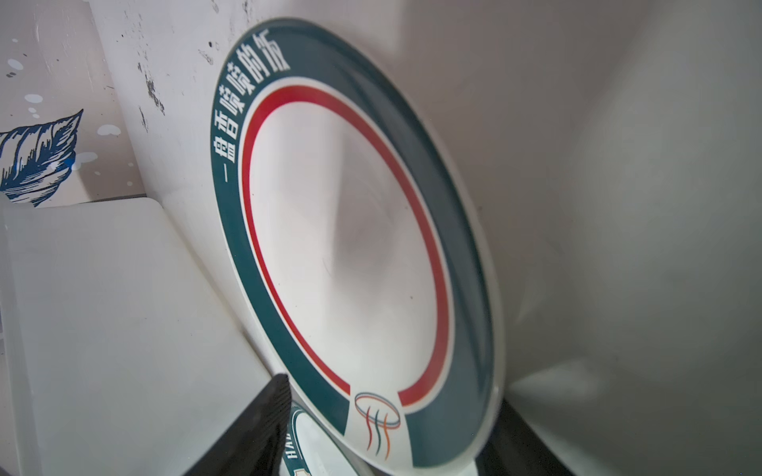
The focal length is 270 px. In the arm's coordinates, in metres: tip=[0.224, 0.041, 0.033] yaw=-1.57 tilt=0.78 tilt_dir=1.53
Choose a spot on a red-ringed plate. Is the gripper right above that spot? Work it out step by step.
Red-ringed plate: pixel (342, 247)
Going straight down, the gripper lands at: (402, 360)
Gap right in the picture ≈ -0.035 m
Gap up in the picture ≈ 0.034 m
Picture right, in the arm's axes = (cos(yaw), sin(yaw)) = (cos(-1.57), sin(-1.57)) = (0.001, -1.000)
Picture up, in the arm's axes = (-sin(yaw), cos(yaw)) = (1.000, 0.001)
Move = gap right * picture right + gap up * picture up = -0.035 * (0.001, -1.000) + 0.034 * (1.000, 0.001) = (0.034, 0.035) m
Target = tip + move = (0.224, 0.041) + (0.034, 0.035) = (0.258, 0.076) m
Distance to move = sqrt(0.034^2 + 0.035^2) = 0.049 m
Lined up (within 0.02 m)? 0.049 >= 0.02, so no
